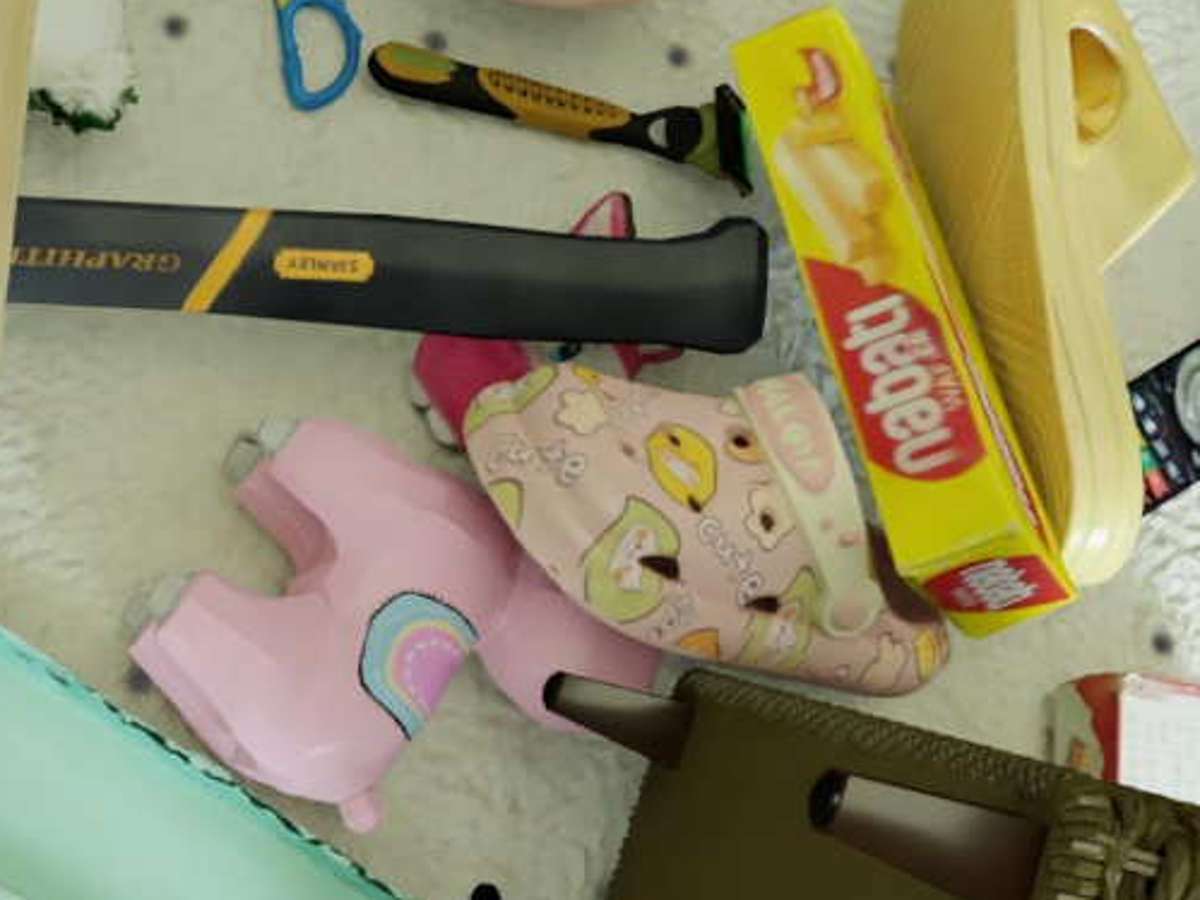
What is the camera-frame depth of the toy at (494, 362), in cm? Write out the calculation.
Opposite edges: (444, 446), (679, 347)
True size parallel to the image plane ≈ 8.6 cm
Size in pixels = √((679 − 444)² + (446 − 347)²) = 255 px
Focal length ≈ 2210 px
Depth = focal length × true size ÷ size in pixels = 2210 × 8.6 ÷ 255 = 74.5 cm
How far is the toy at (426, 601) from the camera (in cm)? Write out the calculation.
Opposite edges: (245, 437), (574, 728)
True size parallel to the image plane ≈ 13.6 cm
Size in pixels = √((574 − 245)² + (728 − 437)²) = 439 px
Depth = focal length × true size ÷ size in pixels = 2210 × 13.6 ÷ 439 = 68.5 cm
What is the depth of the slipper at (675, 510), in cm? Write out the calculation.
Opposite edges: (471, 403), (945, 665)
True size parallel to the image plane ≈ 17.0 cm
Size in pixels = √((945 − 471)² + (665 − 403)²) = 542 px
Depth = focal length × true size ÷ size in pixels = 2210 × 17.0 ÷ 542 = 69.3 cm
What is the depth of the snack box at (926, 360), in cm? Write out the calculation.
Opposite edges: (778, 23), (1003, 628)
True size parallel to the image plane ≈ 21.5 cm
Size in pixels = √((1003 − 778)² + (628 − 23)²) = 645 px
Depth = focal length × true size ÷ size in pixels = 2210 × 21.5 ÷ 645 = 73.7 cm
